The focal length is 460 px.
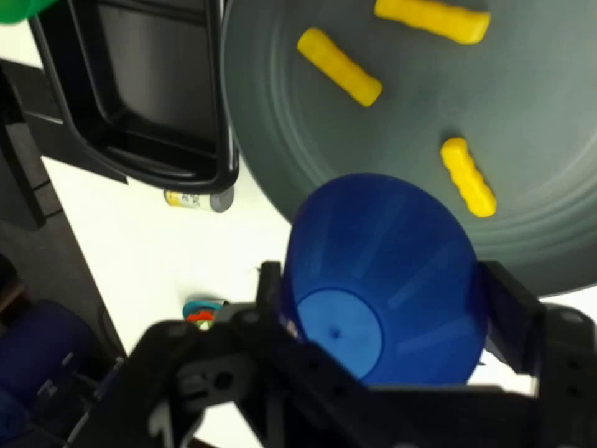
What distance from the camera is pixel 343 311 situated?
0.469ft

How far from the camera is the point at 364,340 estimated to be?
0.142 metres

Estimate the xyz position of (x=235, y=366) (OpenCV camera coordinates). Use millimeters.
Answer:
(-16, 36, 115)

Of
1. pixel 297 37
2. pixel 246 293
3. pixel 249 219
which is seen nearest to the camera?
pixel 297 37

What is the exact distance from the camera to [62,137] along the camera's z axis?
40.0 cm

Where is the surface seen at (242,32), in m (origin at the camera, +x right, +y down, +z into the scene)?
(-0.031, -0.106, 0.253)

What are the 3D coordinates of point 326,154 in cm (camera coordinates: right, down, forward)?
(1.8, -4.6, 30.2)

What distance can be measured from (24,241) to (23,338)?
2.492ft

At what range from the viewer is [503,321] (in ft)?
0.463

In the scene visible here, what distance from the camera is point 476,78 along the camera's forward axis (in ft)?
0.783

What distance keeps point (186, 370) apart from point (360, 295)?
0.198 feet

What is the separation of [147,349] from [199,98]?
240mm

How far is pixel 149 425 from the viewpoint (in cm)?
8.4

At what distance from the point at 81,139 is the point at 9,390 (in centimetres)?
328.3

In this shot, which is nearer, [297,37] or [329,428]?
[329,428]

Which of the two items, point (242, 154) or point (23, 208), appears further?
point (23, 208)

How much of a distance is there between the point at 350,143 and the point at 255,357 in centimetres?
20.8

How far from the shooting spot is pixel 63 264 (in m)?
2.832

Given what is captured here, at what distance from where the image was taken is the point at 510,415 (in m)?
0.089

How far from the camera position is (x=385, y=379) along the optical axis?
0.465ft

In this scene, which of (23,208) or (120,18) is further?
(23,208)

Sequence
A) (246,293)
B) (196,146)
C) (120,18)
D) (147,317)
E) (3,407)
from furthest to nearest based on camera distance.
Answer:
(3,407) > (147,317) > (246,293) > (196,146) > (120,18)

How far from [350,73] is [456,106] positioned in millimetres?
61
